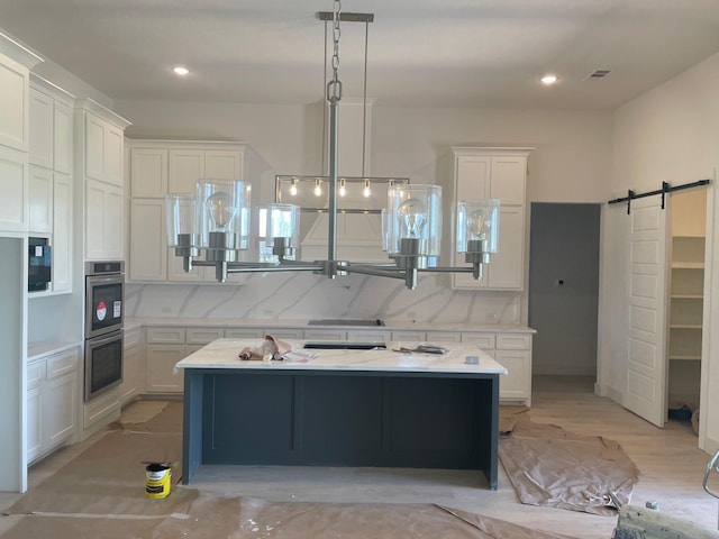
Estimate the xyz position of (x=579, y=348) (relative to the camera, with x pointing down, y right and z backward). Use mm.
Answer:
(1096, 3040, -7199)

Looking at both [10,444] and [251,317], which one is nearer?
[10,444]

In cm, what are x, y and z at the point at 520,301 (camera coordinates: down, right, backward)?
(36, 184, -592)

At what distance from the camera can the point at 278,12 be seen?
3592 mm

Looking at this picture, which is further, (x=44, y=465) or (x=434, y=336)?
(x=434, y=336)

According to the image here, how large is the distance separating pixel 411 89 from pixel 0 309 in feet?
13.1

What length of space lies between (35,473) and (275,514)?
1830 millimetres

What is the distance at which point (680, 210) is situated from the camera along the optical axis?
543 centimetres

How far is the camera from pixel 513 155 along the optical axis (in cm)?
552

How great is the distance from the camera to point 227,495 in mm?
3334

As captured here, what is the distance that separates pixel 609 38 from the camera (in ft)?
12.8

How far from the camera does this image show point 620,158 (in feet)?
18.9

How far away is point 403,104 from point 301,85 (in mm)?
1229

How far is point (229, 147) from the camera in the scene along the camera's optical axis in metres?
5.49

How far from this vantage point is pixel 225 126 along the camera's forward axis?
232 inches

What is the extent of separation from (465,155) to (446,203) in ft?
1.88

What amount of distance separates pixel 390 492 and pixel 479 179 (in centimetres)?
340

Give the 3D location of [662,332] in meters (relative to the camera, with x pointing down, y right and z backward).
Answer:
(0.59, 2.81, -4.82)

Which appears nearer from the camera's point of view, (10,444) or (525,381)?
(10,444)

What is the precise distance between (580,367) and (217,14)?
6.23 metres

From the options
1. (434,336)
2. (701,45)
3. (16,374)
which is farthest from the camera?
(434,336)

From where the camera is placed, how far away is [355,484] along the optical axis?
354 centimetres

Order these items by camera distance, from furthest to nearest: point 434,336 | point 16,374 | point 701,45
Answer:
point 434,336 → point 701,45 → point 16,374
